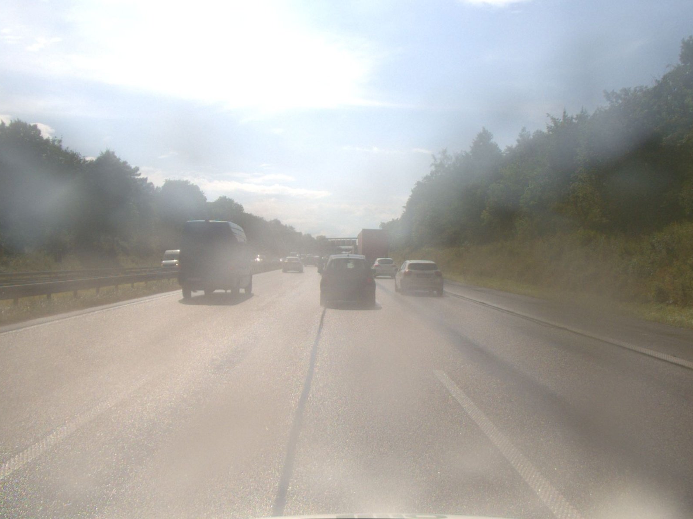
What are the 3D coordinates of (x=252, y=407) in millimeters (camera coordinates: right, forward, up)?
(-957, 7146, -1437)

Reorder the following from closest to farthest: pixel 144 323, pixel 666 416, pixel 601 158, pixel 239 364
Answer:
pixel 666 416 → pixel 239 364 → pixel 144 323 → pixel 601 158

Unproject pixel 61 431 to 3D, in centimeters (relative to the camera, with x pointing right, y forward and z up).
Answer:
(-240, 593, -138)

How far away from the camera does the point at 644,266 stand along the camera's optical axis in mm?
27676

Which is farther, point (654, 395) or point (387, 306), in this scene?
point (387, 306)

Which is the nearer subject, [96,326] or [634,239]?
[96,326]

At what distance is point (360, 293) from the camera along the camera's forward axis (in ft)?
68.7

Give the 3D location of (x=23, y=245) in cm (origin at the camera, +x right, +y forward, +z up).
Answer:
(-3583, 7798, 147)

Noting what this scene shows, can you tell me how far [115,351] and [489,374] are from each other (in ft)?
18.9

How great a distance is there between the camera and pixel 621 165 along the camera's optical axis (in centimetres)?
3594

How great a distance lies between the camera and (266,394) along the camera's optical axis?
7.80 m

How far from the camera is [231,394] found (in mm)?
7705

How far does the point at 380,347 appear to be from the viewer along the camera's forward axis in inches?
471

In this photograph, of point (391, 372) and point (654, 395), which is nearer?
point (654, 395)

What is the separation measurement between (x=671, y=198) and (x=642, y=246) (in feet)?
11.9

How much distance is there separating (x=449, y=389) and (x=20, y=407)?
4.58 meters

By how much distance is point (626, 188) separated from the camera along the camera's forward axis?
37077 millimetres

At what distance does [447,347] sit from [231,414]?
5842 millimetres

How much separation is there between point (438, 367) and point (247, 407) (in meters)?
3.47

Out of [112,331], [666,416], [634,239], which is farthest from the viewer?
[634,239]

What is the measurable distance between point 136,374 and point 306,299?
15.7 meters

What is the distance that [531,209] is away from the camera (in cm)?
6135

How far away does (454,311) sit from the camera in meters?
19.8
